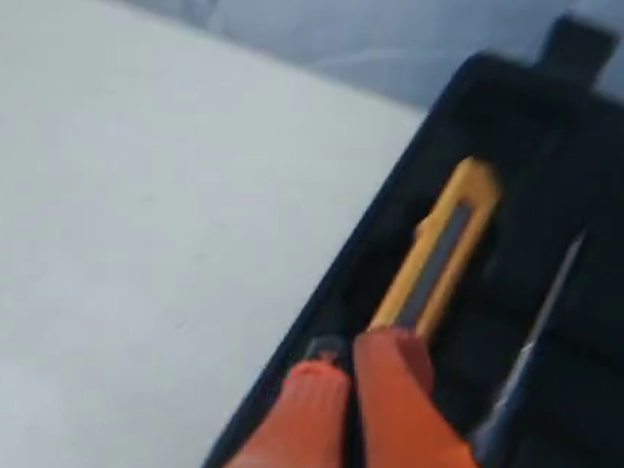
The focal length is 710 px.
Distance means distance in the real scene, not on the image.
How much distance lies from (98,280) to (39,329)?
0.03 metres

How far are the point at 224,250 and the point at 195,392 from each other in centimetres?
6.4

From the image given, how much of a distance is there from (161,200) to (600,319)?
0.648ft

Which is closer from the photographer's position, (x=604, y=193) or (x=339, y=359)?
(x=339, y=359)

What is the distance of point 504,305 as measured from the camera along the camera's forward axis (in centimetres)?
27.5

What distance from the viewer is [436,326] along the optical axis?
0.887ft

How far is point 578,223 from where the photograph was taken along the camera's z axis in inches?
11.37

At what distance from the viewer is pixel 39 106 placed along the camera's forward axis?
0.37m

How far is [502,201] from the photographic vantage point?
29.7cm

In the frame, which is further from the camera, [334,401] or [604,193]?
[604,193]

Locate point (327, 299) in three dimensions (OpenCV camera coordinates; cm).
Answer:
(0.6, 2.5, 27.7)

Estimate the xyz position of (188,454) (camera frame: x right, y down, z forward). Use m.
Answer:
(-0.046, 0.082, 0.273)

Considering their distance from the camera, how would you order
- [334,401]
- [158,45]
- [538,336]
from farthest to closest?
[158,45]
[538,336]
[334,401]

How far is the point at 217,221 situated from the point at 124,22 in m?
0.14

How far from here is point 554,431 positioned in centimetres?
24.7

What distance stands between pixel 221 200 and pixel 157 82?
3.29 inches

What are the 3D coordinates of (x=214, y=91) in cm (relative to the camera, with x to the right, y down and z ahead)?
(-5.0, -7.4, 36.5)

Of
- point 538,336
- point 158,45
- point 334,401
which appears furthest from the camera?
point 158,45

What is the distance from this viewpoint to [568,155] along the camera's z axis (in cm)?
30.6

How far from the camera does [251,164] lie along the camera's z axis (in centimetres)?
34.0

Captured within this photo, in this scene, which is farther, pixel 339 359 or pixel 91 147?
pixel 91 147

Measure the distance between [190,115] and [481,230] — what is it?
16.0cm

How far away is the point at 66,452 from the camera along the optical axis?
10.89 inches
